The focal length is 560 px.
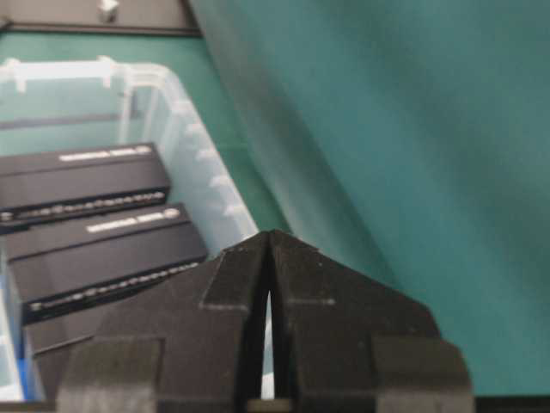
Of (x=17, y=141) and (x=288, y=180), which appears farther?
(x=288, y=180)

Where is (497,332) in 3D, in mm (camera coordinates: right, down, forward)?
(187, 98, 464)

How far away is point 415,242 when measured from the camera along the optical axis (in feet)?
1.74

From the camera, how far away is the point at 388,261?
1.852 ft

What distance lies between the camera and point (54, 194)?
430 mm

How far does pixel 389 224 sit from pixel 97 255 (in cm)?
28.7

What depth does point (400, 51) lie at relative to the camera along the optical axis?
0.52 meters

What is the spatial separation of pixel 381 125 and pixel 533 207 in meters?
0.18

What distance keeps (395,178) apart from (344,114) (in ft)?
0.32

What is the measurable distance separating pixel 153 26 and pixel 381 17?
38.2cm

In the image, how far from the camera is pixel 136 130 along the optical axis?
1.716 ft

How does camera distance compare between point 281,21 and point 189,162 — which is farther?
point 281,21

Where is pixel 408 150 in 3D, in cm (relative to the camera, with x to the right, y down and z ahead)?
(12.9, -6.0, 52.4)

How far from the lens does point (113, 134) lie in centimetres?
51.8

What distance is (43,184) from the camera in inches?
17.02

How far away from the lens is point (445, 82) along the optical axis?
47.8 centimetres

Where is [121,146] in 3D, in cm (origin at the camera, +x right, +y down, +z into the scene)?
(-12.9, -5.8, 48.2)

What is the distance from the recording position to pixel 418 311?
8.9 centimetres

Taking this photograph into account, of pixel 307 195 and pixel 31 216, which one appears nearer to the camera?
pixel 31 216

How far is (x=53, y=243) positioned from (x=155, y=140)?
15.3 cm

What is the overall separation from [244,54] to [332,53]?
186 mm
